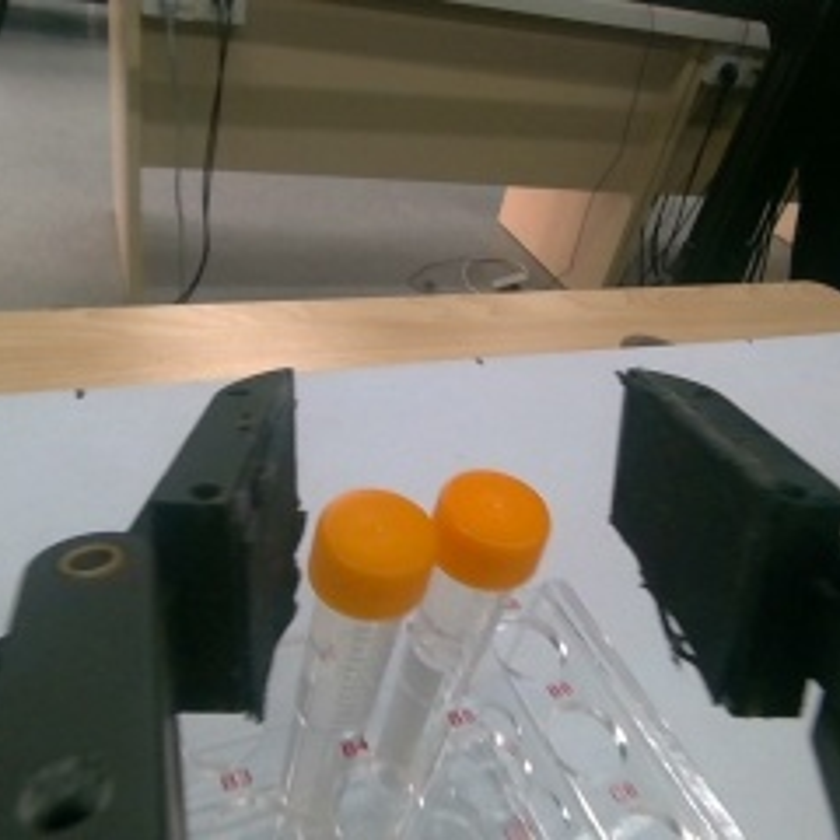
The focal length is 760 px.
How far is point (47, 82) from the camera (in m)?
2.774
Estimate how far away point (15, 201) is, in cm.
196.6
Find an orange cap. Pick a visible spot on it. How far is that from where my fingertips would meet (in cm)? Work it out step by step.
Where the fingertips would meet: pixel (447, 433), depth ≈ 11.2 cm
Orange cap: pixel (372, 551), depth ≈ 12.2 cm
Ahead = object depth − fingertip depth = 12.2 − 11.2 = 1.0 cm
Right of the fingertips ≈ -1.1 cm
Down from the fingertips ≈ 1.9 cm
Straight-line distance = √(ahead² + right² + down²) = √(1.0² + (-1.1)² + 1.9²) = 2.4 cm
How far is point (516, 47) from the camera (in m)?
1.467
